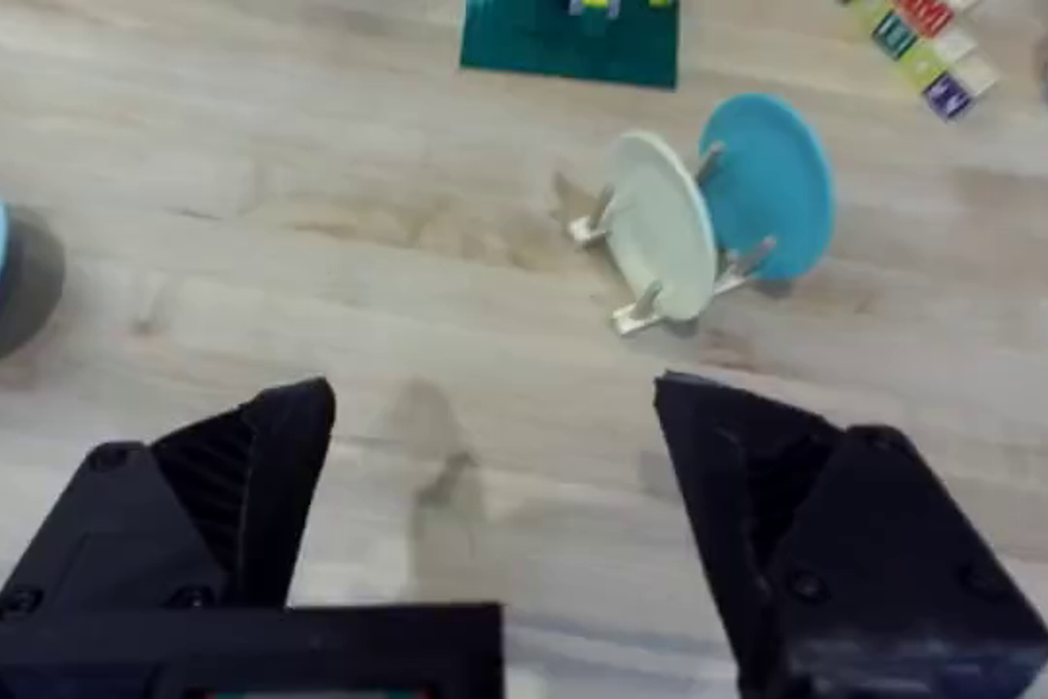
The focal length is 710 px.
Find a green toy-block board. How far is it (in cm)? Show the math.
Pixel: (526, 37)
Endpoints: (464, 30), (675, 46)
Size in pixels = √((675 - 464)² + (46 - 30)²) = 212 px
True size ≈ 15.7 cm
Distance from the camera = focal length × true size / size in pixels = 710 × 15.7 / 212 = 52.6 cm
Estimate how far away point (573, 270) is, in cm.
48.2
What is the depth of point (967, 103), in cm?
50.3
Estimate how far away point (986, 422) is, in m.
0.466
